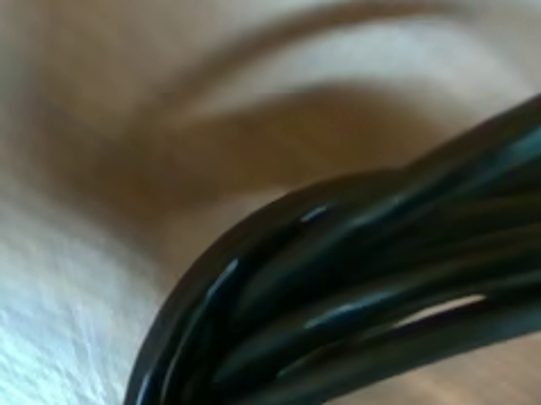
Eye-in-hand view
**Question:** Report the depth value at the point at [146, 55].
(A) 239 mm (B) 113 mm (C) 164 mm (D) 78 mm
**Answer:** B

**Question:** Report the depth value at the point at [44, 69].
(A) 53 mm (B) 111 mm (C) 232 mm (D) 25 mm
**Answer:** B

**Question:** What's the camera's distance to the point at [53, 134]?
(A) 114 mm (B) 35 mm (C) 63 mm
**Answer:** A

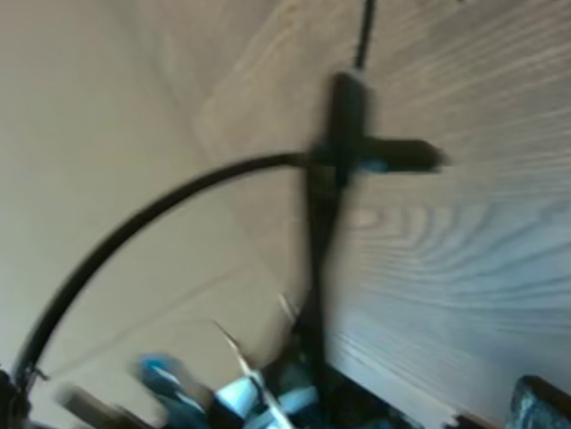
**Question:** Report the depth value at the point at [564, 96].
(A) 145 mm (B) 212 mm
**Answer:** B

**Question:** Report the depth value at the point at [525, 251].
(A) 200 mm (B) 285 mm
**Answer:** B

**Question:** What's the camera's distance to the point at [263, 251]?
(A) 4015 mm (B) 842 mm (C) 1838 mm (D) 385 mm
**Answer:** B

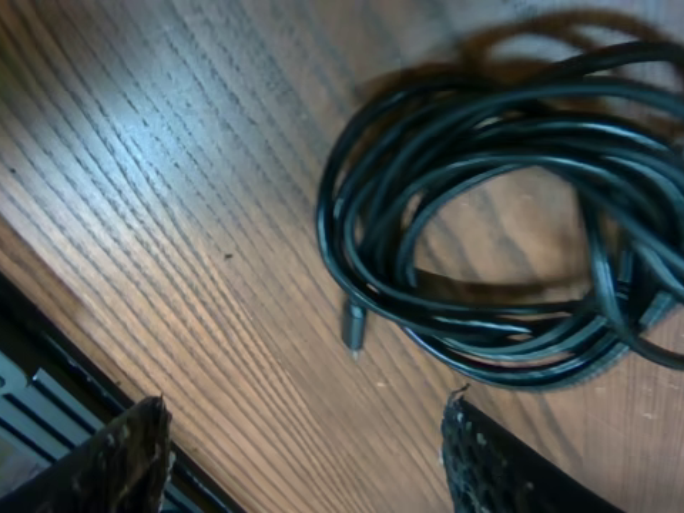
**Question:** Report the depth value at the point at [633, 117].
(A) 67 mm (B) 266 mm (C) 133 mm (D) 33 mm
**Answer:** C

**Question:** Report the depth value at the point at [643, 187].
(A) 68 mm (B) 123 mm
**Answer:** B

**Question:** What's the camera's distance to the point at [260, 241]?
(A) 324 mm (B) 231 mm (C) 165 mm (D) 453 mm
**Answer:** C

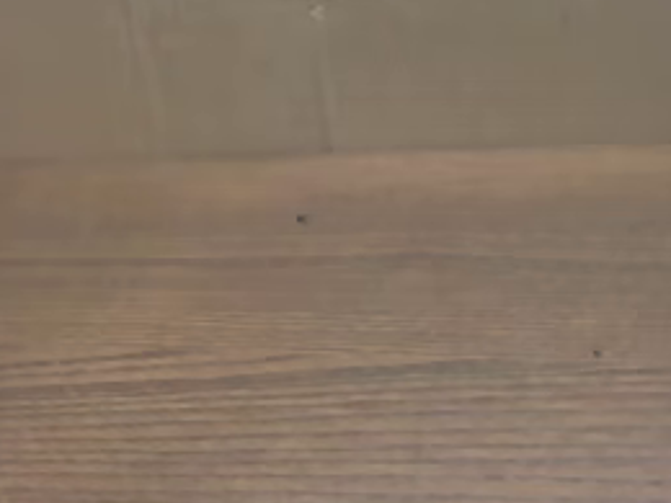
**Question:** Report the depth value at the point at [530, 285].
(A) 456 mm (B) 268 mm
**Answer:** A

**Question:** Report the depth value at the point at [19, 119].
(A) 1072 mm (B) 699 mm
**Answer:** B

**Question:** What's the camera's distance to the point at [470, 181]?
(A) 290 mm (B) 575 mm
**Answer:** B

